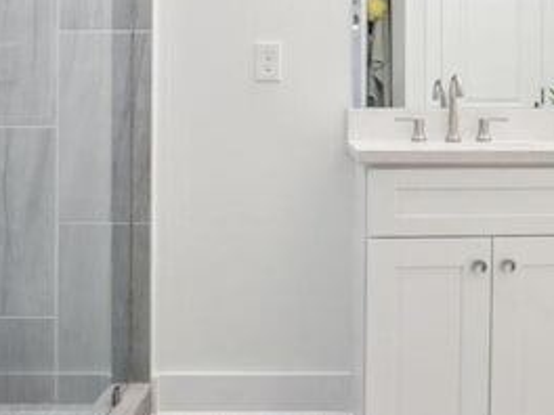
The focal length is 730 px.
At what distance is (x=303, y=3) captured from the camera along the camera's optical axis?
220 cm

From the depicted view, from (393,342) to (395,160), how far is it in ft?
1.36

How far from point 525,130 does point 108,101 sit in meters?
1.23

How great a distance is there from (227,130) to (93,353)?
2.41ft

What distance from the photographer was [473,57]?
7.09 feet

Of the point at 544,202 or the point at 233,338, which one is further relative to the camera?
the point at 233,338

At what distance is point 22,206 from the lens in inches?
63.6

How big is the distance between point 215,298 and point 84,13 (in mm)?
946

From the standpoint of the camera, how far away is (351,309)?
2.28 m

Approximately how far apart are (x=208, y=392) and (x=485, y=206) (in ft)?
3.61

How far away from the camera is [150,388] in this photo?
229cm

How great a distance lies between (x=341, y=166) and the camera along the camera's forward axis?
88.6 inches

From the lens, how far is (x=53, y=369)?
5.87ft

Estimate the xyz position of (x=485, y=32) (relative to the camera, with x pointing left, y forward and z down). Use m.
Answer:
(-0.64, 2.15, -0.53)

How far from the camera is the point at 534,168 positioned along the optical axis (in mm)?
1659

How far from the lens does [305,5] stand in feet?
7.21

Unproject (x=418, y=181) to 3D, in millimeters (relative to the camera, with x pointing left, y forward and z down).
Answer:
(-327, 1668, -62)

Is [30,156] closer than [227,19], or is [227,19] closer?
[30,156]

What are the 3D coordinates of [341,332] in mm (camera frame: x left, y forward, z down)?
(-203, 2313, 379)

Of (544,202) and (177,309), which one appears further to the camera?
(177,309)

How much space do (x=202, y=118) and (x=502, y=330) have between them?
1087mm
